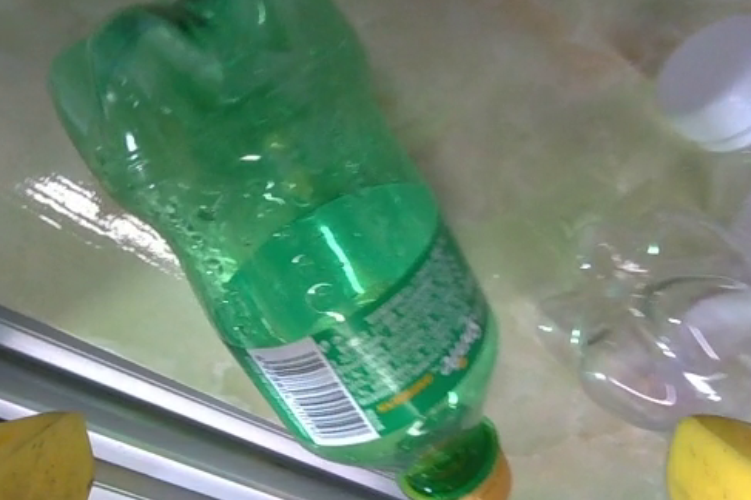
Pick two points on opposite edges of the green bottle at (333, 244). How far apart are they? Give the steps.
Actual span: about 5.6 cm
Edge pixels: (217, 328), (422, 181)
Apparent span = sqrt((422 - 217)^2 + (328 - 181)^2) = 252 px
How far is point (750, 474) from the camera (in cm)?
7.4
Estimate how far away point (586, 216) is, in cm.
19.7
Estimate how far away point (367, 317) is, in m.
0.12
